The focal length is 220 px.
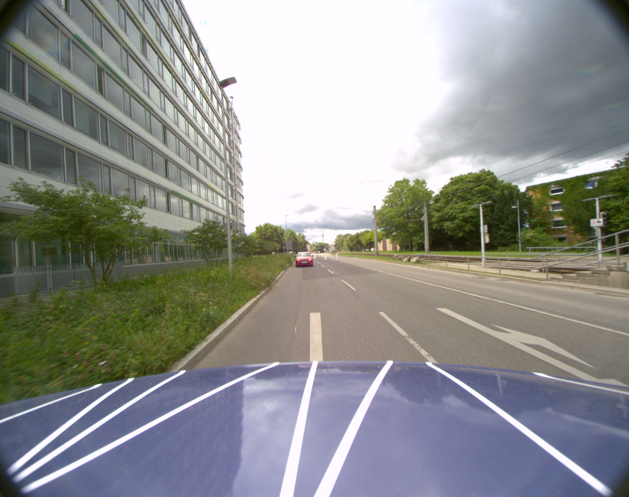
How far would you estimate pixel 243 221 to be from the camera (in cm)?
4835

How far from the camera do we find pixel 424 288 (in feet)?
30.5

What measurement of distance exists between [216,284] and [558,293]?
11.5 meters

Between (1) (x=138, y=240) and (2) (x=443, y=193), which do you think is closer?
(1) (x=138, y=240)

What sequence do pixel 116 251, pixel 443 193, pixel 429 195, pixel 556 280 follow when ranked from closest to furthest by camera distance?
pixel 116 251
pixel 556 280
pixel 443 193
pixel 429 195

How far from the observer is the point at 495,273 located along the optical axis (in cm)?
1276

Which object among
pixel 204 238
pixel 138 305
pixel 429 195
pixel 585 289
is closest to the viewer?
pixel 138 305

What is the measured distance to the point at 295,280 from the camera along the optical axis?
12.6 m

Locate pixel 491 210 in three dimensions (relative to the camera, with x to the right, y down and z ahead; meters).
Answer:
(32.08, -7.45, 40.25)

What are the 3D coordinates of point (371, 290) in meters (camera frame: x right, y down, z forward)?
(2.35, 1.65, 9.28)

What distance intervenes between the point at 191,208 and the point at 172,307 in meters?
26.7

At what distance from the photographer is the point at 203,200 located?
28965 millimetres

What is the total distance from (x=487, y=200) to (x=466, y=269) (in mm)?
30426

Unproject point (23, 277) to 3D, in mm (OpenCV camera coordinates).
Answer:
(-12815, 1161, 9698)

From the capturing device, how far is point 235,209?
4263 cm

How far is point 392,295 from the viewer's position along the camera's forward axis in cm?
810

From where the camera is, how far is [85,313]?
16.1 ft

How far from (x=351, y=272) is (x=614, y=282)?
1154cm

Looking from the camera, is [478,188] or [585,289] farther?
[478,188]

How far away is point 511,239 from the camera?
1354 inches

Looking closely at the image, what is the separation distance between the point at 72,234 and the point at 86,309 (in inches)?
128

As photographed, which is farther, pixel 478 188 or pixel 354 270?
pixel 478 188

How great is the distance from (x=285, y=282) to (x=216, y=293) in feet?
19.1
